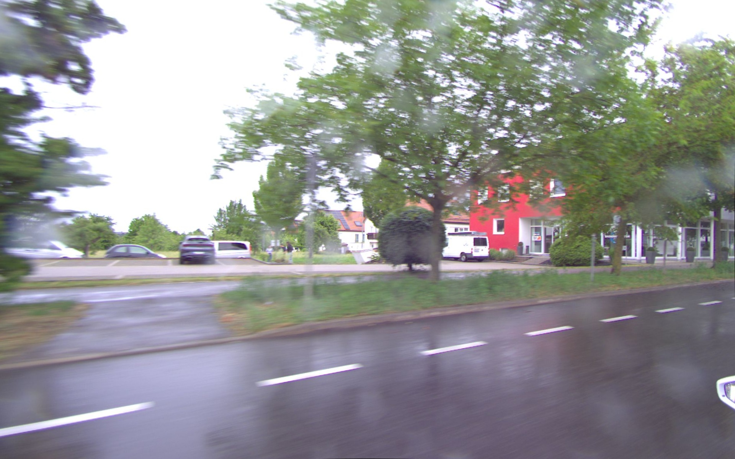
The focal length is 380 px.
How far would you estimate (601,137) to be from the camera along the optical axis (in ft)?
28.6

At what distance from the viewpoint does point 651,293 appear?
382 inches

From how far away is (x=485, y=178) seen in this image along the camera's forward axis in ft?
32.9

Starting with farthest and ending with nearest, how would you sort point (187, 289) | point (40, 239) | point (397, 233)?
point (397, 233), point (187, 289), point (40, 239)

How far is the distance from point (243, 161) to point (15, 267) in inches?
154

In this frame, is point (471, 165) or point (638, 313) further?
point (471, 165)

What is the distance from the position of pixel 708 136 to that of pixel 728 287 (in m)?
4.98

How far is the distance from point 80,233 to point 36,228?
28650 millimetres

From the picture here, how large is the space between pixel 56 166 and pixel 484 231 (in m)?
33.3

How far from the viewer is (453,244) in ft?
102

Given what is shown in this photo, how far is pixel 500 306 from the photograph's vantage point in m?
7.57

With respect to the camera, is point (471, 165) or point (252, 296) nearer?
point (252, 296)

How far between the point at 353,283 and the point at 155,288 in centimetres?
478

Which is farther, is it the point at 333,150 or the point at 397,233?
the point at 397,233

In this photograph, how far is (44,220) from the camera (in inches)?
254

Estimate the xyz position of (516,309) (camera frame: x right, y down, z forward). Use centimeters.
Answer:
(332, 169, 857)

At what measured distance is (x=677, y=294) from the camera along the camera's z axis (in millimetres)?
9820

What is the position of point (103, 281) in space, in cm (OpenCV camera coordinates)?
(-679, 120, 957)

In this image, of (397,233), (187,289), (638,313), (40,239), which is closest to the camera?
(40,239)

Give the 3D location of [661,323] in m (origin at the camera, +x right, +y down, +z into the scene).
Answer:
(10.73, 3.22, 13.89)

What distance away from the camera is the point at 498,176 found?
9721 millimetres

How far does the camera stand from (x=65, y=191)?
650 cm

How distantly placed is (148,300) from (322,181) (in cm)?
404
